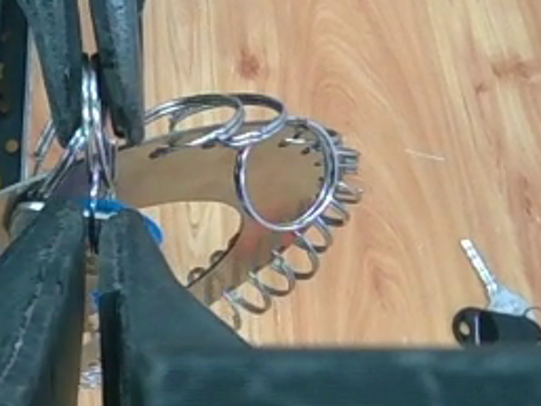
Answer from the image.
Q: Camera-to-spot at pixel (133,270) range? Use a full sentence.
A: The camera depth at the spot at pixel (133,270) is 10.8 cm.
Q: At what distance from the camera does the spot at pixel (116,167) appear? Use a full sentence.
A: The range from the camera to the spot at pixel (116,167) is 15.7 cm.
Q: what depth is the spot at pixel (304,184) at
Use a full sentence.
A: The camera depth at the spot at pixel (304,184) is 18.4 cm.
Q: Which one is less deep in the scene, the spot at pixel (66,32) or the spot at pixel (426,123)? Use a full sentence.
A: Of the two, the spot at pixel (66,32) and the spot at pixel (426,123), the one nearest the camera is the spot at pixel (66,32).
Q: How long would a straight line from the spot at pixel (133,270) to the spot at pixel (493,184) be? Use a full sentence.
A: In the real scene, the spot at pixel (133,270) and the spot at pixel (493,184) are separated by 41.8 cm, point to point.
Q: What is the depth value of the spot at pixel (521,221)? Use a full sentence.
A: Seen from the camera, the spot at pixel (521,221) lies at a depth of 50.1 cm.
